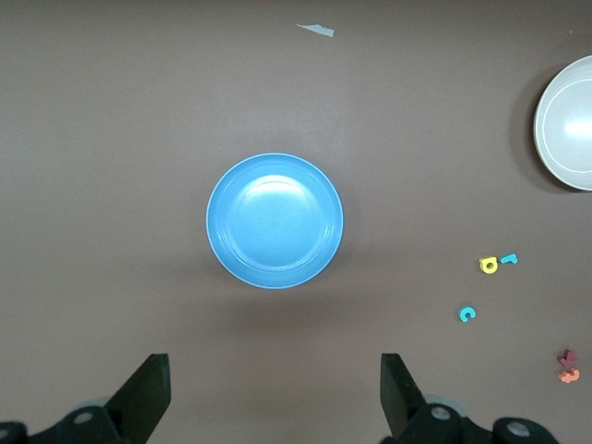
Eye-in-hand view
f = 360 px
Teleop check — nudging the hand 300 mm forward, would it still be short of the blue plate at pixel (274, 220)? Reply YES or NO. YES
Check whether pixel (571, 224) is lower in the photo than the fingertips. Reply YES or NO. NO
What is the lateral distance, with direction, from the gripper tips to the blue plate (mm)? left 27 mm
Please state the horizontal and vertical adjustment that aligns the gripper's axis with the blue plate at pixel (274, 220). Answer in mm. left 27 mm, up 37 mm
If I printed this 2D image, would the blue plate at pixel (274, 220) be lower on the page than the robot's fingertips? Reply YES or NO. NO
